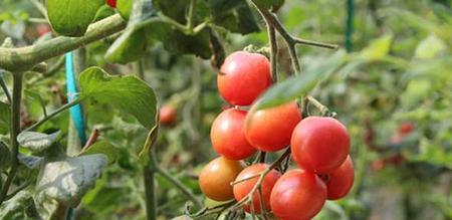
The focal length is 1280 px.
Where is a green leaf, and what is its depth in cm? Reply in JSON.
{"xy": [300, 82], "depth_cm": 54.3}
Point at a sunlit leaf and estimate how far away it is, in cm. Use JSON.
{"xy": [121, 93], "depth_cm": 74.3}
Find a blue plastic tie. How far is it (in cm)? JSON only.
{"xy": [72, 96], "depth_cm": 80.9}
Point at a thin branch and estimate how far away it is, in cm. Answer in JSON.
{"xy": [260, 180], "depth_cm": 67.5}
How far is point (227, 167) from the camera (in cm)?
71.7
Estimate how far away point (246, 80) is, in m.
0.686
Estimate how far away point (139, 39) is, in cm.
67.9
